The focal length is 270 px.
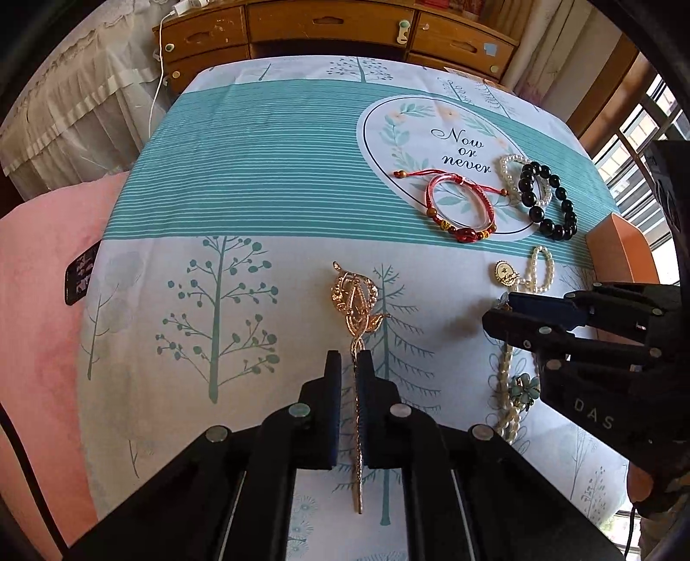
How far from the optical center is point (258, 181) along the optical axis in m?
0.182

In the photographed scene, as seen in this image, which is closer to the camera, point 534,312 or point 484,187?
point 534,312

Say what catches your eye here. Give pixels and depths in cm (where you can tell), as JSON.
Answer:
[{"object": "cloth", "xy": [258, 172], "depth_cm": 18.5}, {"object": "barred window", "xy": [647, 125]}, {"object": "gold hairpin", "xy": [355, 319], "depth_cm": 15.0}]

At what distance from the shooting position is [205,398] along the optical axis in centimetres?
13.1

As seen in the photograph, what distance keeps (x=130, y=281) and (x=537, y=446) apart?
32.3 centimetres

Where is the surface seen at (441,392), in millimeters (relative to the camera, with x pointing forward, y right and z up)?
(142, 58, -59)

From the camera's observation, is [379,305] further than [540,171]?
No

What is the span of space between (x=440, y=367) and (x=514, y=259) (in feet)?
0.356

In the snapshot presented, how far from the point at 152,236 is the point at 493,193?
0.936ft

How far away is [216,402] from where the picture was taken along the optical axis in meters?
0.131

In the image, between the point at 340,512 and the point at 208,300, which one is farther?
the point at 208,300

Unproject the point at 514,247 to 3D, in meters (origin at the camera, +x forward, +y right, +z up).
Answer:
(0.179, 0.137, 0.036)

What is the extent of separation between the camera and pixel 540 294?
0.168 meters

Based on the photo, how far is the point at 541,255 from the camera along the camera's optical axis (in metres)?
0.180

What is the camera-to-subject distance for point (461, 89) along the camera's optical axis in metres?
0.267

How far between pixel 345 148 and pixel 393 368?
0.571 ft

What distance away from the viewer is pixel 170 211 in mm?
170

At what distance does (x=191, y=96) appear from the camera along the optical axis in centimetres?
22.8
